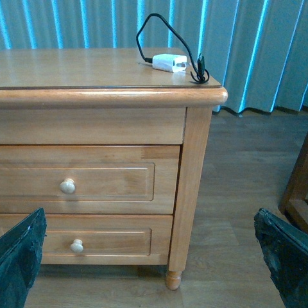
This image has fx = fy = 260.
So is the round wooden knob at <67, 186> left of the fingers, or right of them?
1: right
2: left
2
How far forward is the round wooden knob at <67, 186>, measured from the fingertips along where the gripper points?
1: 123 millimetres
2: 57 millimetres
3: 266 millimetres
3
